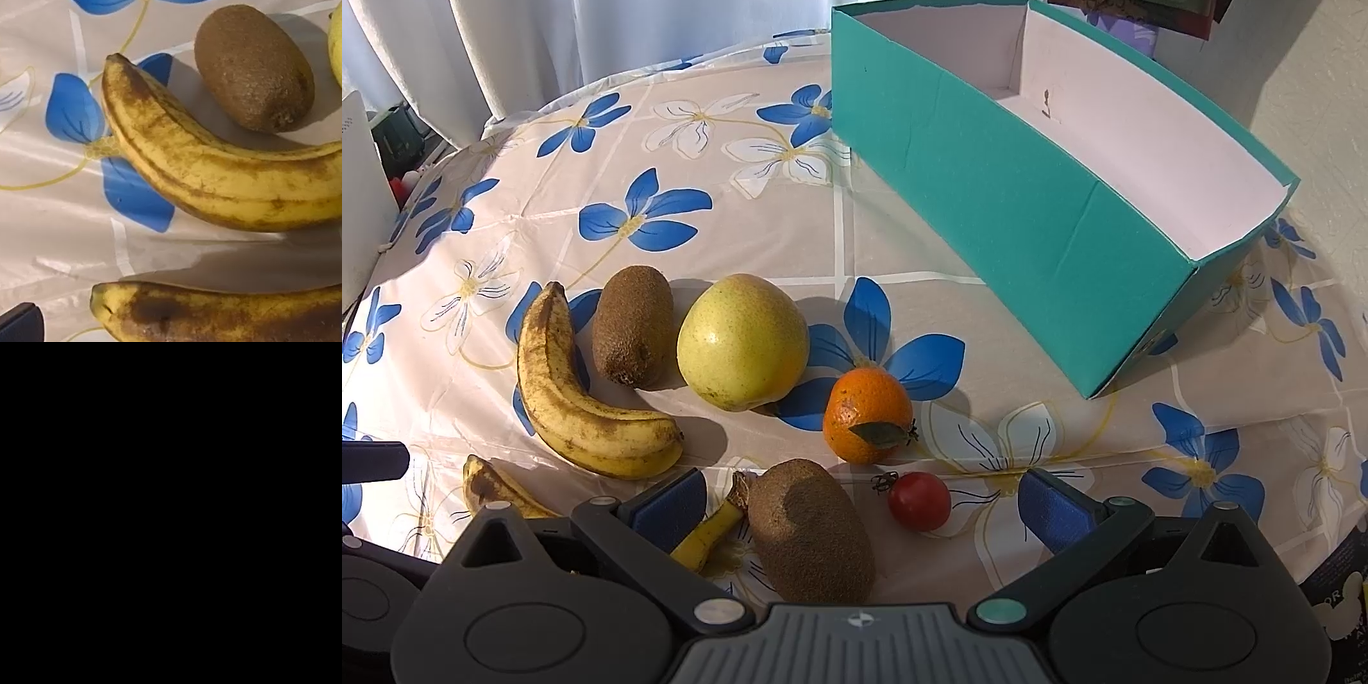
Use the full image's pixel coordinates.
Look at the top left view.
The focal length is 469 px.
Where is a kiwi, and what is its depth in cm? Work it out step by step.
Pixel: (252, 76)
Edge pixels: (215, 101), (293, 40)
Size in the image = sqrt((293 - 215)^2 + (101 - 40)^2) = 99 px
Actual size ≈ 4.5 cm
Distance from the camera = focal length * actual size / size in the image = 469 * 4.5 / 99 = 21.3 cm
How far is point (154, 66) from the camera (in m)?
0.250
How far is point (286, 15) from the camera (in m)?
0.247
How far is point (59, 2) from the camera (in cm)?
28.7
